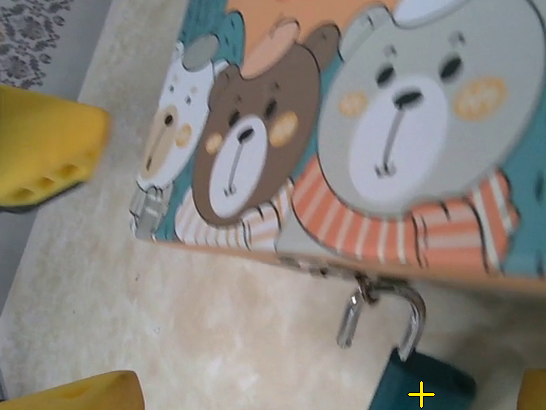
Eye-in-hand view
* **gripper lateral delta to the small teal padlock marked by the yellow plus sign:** 2.4 centimeters to the right
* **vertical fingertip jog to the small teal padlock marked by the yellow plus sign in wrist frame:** 1.5 centimeters down
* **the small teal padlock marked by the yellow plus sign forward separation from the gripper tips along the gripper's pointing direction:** 1.3 centimeters
